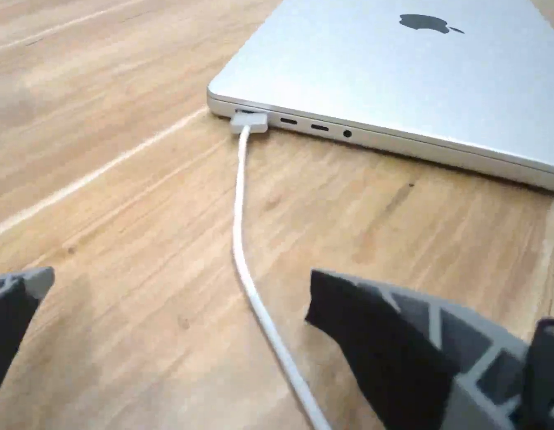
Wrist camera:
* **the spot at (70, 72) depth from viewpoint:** 23.8 cm.
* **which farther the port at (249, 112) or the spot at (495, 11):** The spot at (495, 11).
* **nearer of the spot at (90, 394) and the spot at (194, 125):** The spot at (90, 394).
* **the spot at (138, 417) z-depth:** 10.4 cm.
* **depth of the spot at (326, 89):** 20.6 cm.
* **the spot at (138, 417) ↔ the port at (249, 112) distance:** 14.3 cm.
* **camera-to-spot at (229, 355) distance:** 12.1 cm.
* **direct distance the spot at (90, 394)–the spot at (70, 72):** 21.4 cm.
